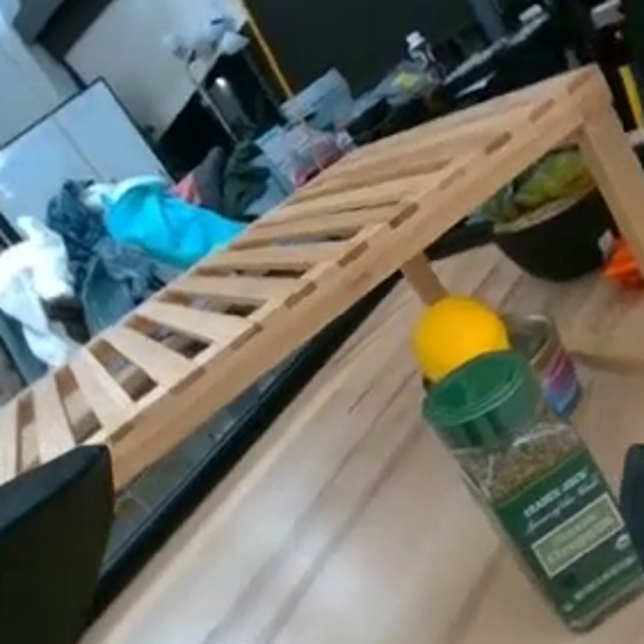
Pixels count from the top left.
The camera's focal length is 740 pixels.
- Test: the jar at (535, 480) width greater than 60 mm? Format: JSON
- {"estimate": false}
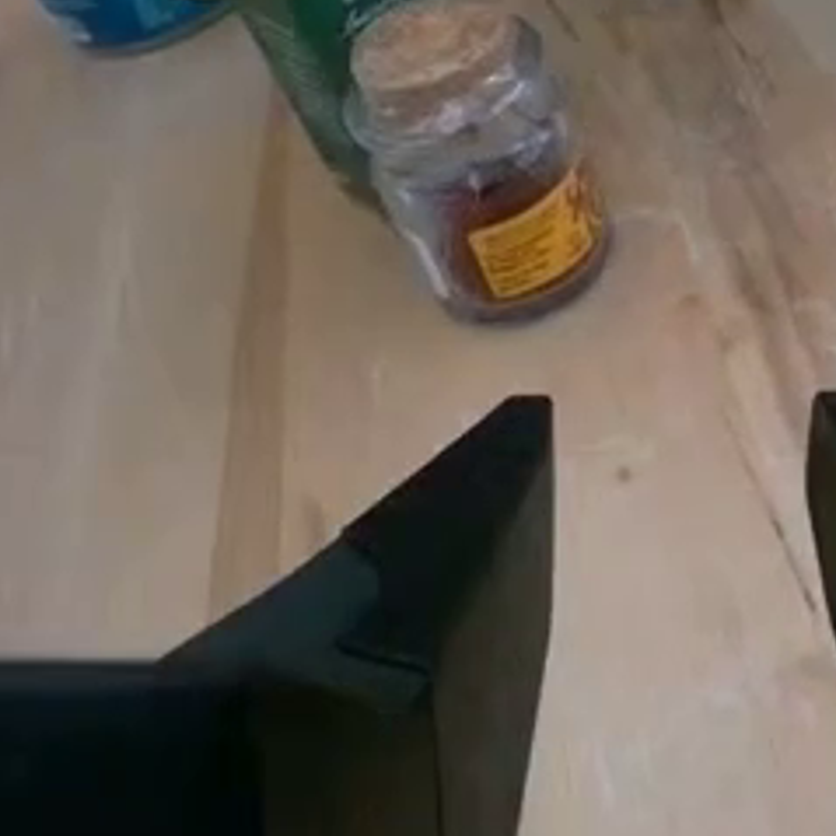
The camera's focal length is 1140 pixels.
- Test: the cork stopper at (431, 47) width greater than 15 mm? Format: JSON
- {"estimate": true}
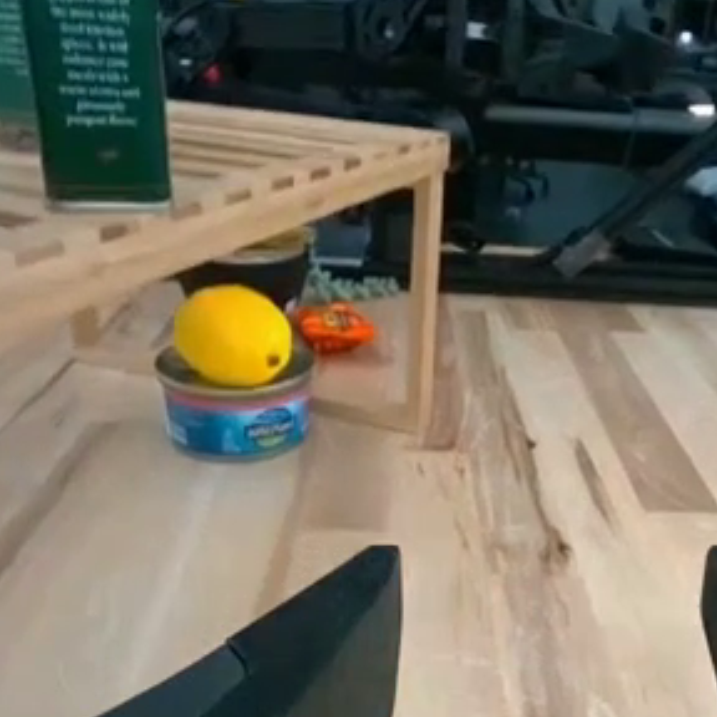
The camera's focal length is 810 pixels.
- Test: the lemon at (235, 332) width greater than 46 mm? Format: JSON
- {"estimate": true}
